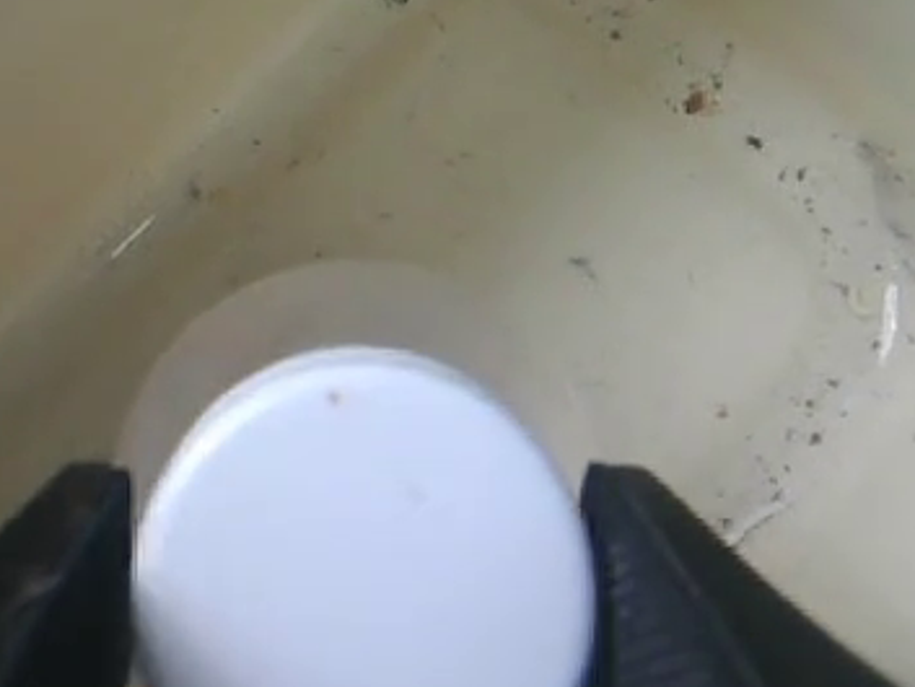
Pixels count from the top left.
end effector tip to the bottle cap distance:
0.018 m.
